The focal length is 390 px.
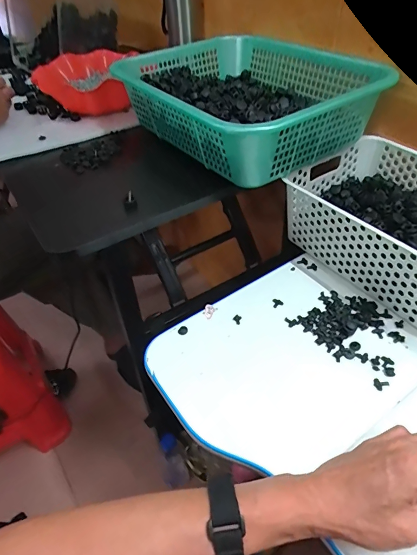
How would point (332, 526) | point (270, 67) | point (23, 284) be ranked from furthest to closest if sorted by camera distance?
point (23, 284) → point (270, 67) → point (332, 526)

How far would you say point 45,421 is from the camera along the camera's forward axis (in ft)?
3.384

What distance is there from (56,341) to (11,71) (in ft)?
2.663

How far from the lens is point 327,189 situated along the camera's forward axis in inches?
25.18

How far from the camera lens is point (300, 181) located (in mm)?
589

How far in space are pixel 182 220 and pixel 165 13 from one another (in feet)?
1.487

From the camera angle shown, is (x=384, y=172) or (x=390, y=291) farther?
(x=384, y=172)

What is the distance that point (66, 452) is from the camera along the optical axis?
1083 mm

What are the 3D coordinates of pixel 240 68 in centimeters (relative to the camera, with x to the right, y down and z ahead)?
(6.1, -40.3, 76.0)

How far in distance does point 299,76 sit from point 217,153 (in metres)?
0.276

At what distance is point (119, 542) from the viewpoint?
0.279m

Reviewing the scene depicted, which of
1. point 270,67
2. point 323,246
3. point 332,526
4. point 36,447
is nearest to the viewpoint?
point 332,526

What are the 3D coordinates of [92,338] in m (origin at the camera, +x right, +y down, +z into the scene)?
(-0.372, 0.197, 1.261)

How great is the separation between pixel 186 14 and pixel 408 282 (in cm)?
72.4

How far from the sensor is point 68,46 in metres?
0.837

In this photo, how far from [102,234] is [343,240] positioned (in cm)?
31.0

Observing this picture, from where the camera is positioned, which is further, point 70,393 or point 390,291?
point 70,393

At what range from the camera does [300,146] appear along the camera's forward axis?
1.696ft

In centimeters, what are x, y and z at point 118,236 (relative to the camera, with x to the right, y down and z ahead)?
(-11.2, -5.2, 49.2)

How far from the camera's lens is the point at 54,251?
464mm

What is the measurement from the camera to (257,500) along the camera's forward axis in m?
0.309

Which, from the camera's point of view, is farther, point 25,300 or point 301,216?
point 25,300

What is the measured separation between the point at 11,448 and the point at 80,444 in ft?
0.572
